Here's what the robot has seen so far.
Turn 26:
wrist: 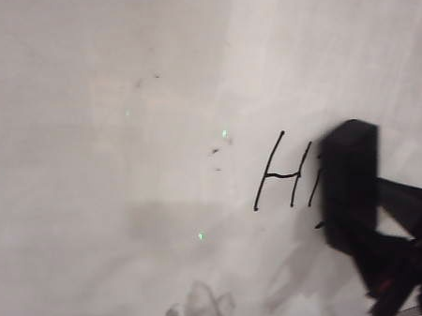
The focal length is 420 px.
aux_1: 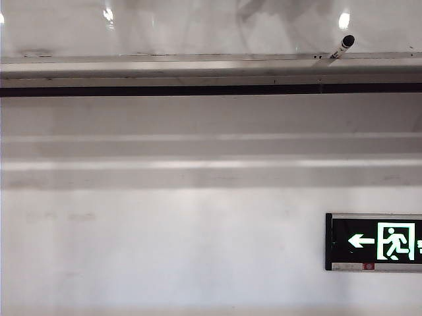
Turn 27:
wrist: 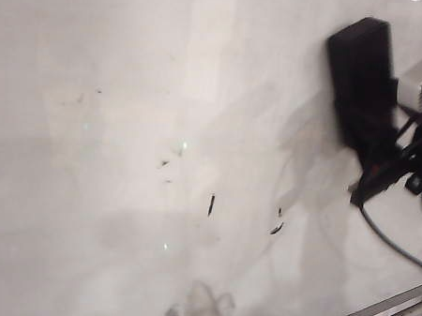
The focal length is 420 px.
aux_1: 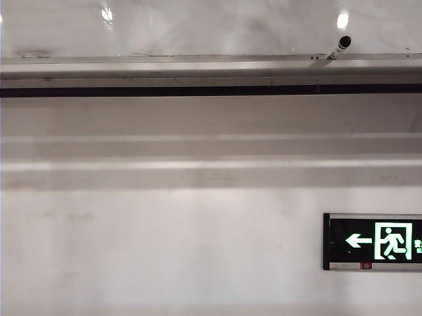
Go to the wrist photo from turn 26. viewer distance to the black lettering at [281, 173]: 35.6 cm
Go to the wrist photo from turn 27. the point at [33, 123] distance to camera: 25.7 cm
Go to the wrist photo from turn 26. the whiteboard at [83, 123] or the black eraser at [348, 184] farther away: The black eraser
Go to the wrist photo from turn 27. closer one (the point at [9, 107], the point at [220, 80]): The point at [9, 107]
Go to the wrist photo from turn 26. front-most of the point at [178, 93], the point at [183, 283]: The point at [178, 93]
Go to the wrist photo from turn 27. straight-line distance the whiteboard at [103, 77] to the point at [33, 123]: 5.0 cm
